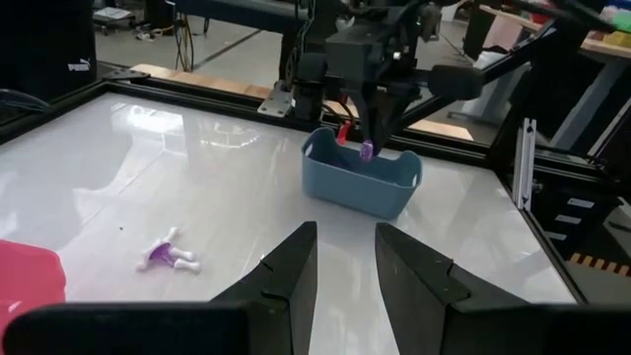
By how much, and which way, is the grey-blue bin at (357, 184) off to the side of the gripper?
(1) right by 0.036 meters (2) left by 0.036 meters
1
Looking down the gripper's axis, how far ahead of the tips is the grey-blue bin at (357, 184)?
(1) 0.264 meters (2) 0.438 meters (3) 1.198 meters (4) 0.724 meters
1
